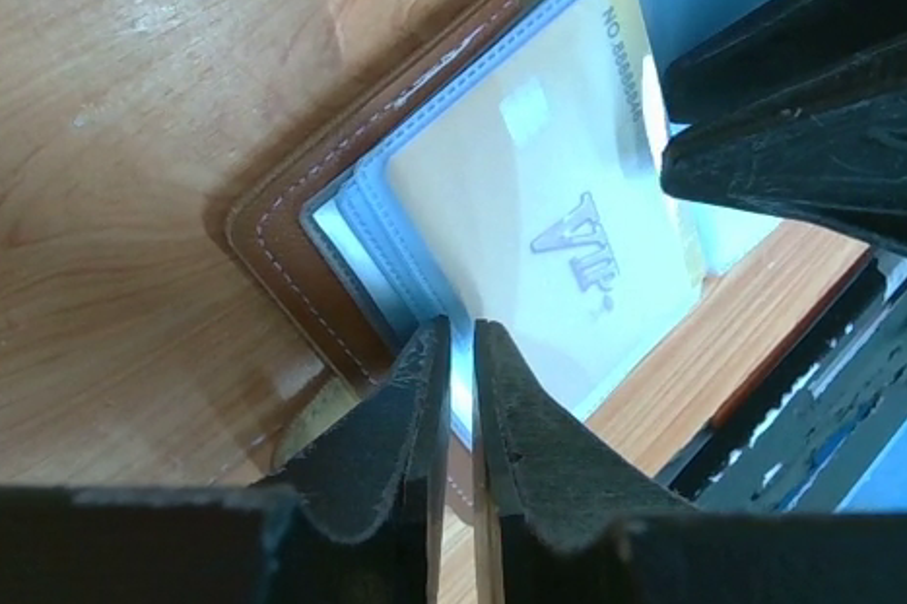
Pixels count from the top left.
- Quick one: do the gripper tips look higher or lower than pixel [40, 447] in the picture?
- Higher.
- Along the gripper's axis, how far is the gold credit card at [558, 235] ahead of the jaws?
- Approximately 19 mm.
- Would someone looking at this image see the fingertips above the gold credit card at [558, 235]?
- No.
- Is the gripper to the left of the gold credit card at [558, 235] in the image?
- yes
